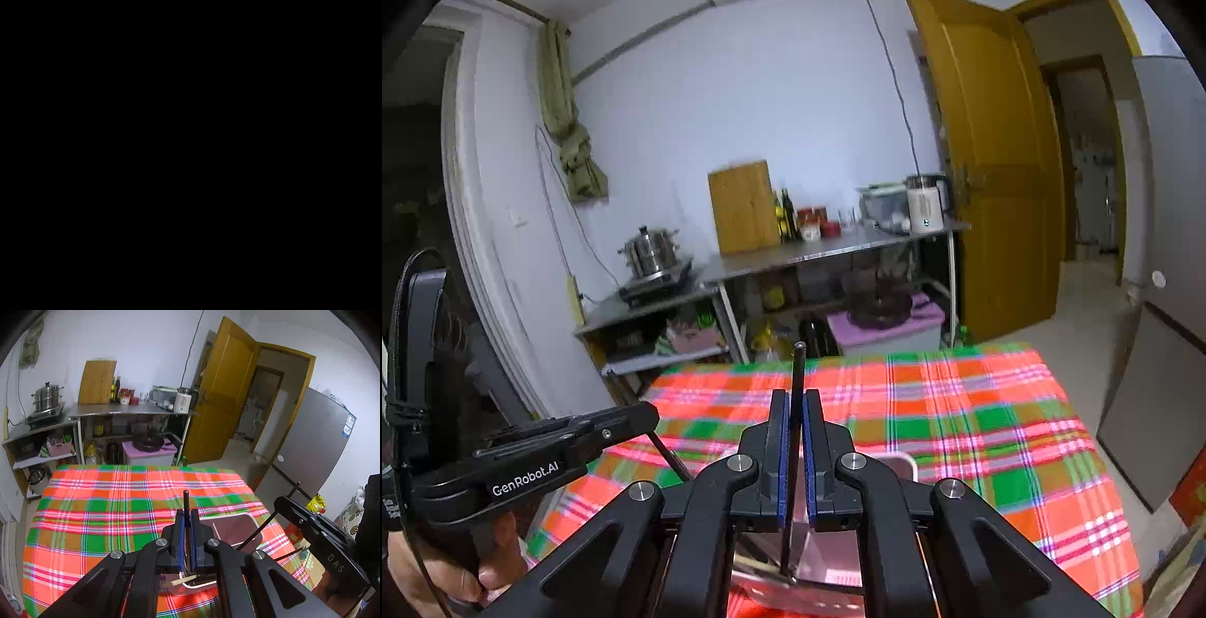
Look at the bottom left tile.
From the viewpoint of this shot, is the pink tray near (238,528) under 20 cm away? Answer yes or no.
No
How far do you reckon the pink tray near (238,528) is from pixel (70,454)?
1199 mm or so.
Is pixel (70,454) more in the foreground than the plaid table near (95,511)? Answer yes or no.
No
